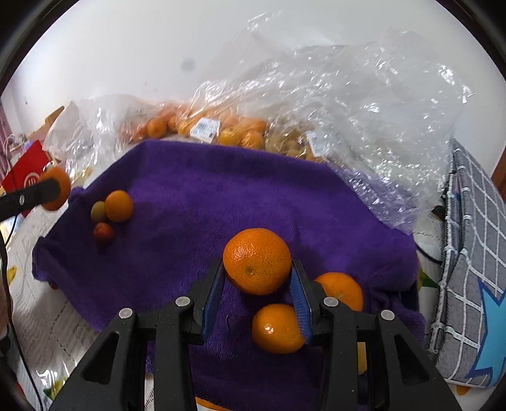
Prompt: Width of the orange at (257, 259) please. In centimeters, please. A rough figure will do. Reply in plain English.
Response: Something like 4 centimeters.

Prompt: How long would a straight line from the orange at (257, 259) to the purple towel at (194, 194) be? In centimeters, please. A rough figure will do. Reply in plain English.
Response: approx 13 centimeters

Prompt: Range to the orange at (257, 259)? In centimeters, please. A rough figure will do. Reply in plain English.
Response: Depth: 11 centimeters.

